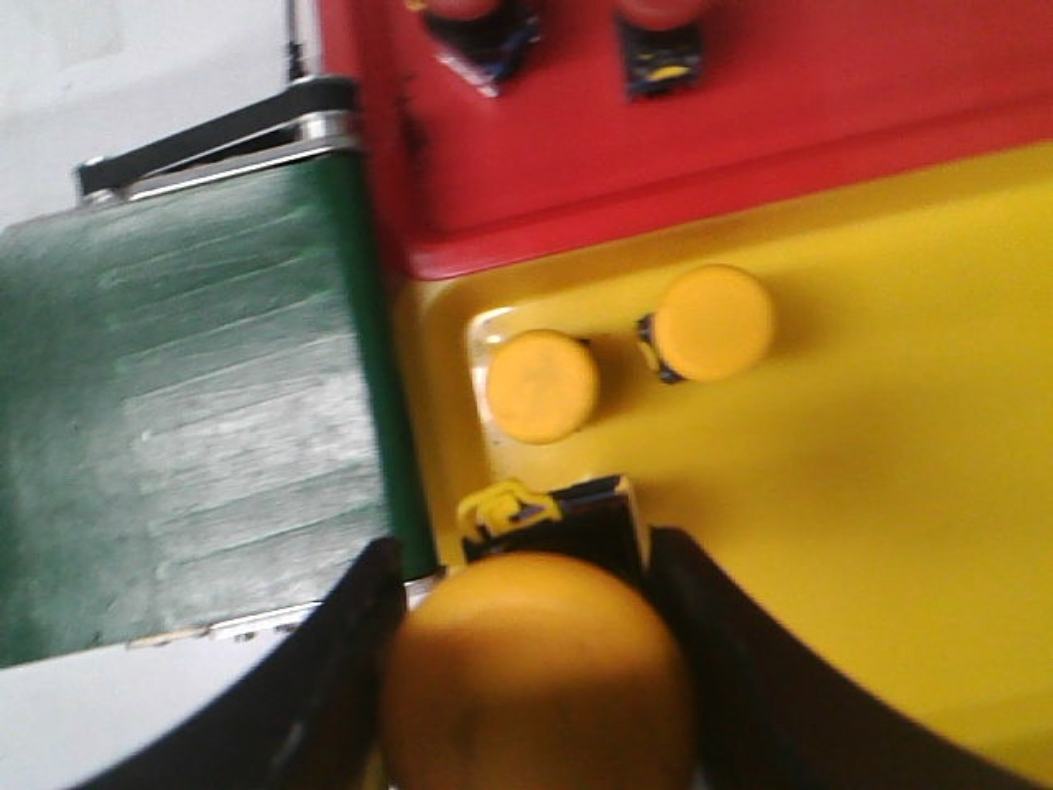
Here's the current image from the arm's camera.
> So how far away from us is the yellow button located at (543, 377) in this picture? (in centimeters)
approx. 26.4 cm
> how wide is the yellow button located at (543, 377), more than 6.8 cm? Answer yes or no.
no
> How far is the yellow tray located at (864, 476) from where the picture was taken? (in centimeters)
approx. 32.9 cm
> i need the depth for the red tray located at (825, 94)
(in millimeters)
approx. 330 mm
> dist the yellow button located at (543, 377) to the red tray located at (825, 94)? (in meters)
approx. 0.175 m
